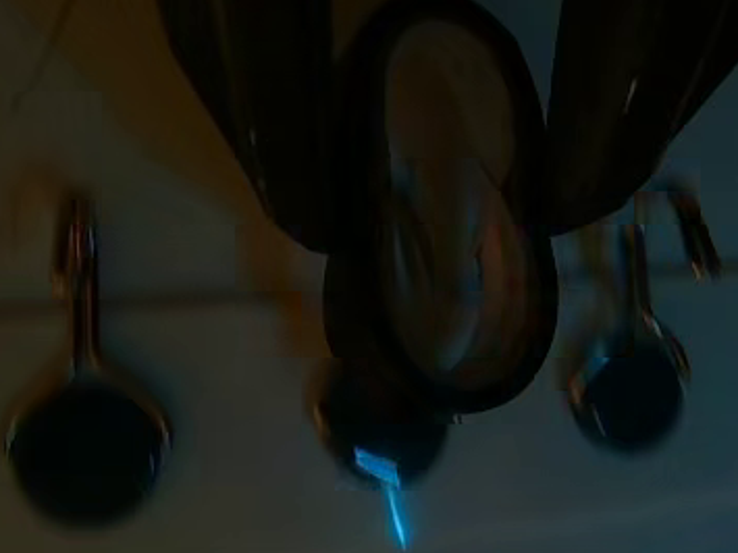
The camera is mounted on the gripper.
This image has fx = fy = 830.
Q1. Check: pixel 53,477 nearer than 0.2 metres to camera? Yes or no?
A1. yes

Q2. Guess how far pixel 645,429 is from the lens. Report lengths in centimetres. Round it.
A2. 13 centimetres.

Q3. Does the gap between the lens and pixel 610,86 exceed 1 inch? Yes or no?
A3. yes

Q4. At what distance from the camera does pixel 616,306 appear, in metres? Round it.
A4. It's 0.12 metres away.

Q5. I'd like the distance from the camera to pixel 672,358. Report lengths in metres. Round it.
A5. Looks like 0.13 metres.

